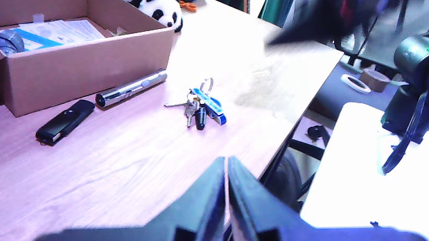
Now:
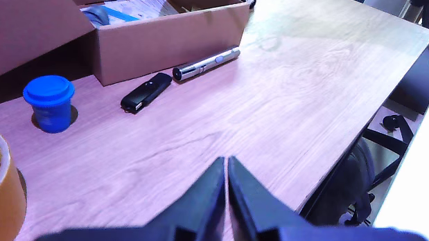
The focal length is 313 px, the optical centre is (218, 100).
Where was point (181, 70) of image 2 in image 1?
[104, 97]
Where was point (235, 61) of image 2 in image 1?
[162, 85]
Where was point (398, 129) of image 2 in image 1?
[320, 138]
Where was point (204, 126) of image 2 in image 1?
[129, 153]
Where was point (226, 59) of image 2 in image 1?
[153, 83]
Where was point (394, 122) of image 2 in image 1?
[317, 132]
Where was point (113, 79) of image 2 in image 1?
[27, 109]
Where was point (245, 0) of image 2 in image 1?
[172, 24]
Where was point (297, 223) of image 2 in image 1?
on the gripper
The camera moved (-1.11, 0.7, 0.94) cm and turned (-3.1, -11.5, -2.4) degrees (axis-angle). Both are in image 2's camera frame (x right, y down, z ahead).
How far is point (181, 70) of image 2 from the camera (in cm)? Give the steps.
Same point in image 1: (104, 97)
Lens distortion: small
Without the rotation = (104, 97) rotated by (3.1, 11.5, 2.4) degrees = (172, 77)
Disparity in x = 172 - 181 = -9 px, too small to triangulate
Depth ≈ 34.9 cm
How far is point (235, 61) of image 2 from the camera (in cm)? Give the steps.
Same point in image 1: (162, 85)
Lens distortion: small
Without the rotation = (162, 85) rotated by (3.1, 11.5, 2.4) degrees = (226, 67)
Disparity in x = 226 - 235 = -9 px, too small to triangulate
Depth ≈ 42.0 cm
